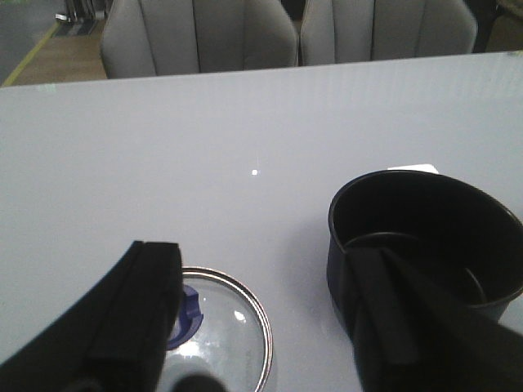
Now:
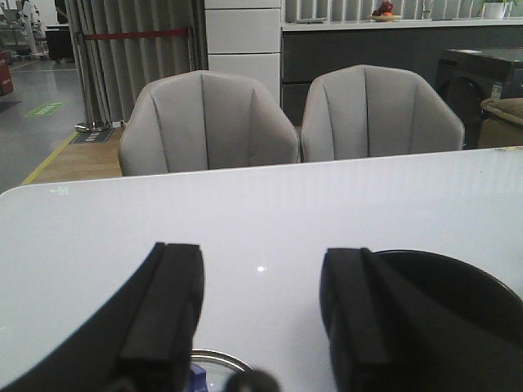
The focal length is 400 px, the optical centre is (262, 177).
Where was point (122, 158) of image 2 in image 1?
[104, 56]
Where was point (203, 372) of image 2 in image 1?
[195, 294]
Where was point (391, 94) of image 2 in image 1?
out of view
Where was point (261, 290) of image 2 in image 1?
[256, 203]
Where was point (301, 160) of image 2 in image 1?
[300, 61]
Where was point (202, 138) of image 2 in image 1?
[192, 35]
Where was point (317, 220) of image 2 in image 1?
[314, 130]
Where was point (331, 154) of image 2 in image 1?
[331, 54]
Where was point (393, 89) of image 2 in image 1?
out of view
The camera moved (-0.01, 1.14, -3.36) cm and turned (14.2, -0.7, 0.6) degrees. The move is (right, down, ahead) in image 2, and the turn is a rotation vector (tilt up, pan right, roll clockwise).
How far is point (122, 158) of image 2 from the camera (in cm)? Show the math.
In image 1: (104, 56)
Lens distortion: small
Without the rotation = (104, 56) rotated by (-14.2, 0.7, -0.6) degrees = (115, 160)
Shift in x = 115 - 122 = -7 px, too small to triangulate
Estimated depth: about 102.0 cm
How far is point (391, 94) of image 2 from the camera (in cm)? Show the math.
In image 1: out of view, so can't triangulate
Estimated depth: about 123.0 cm
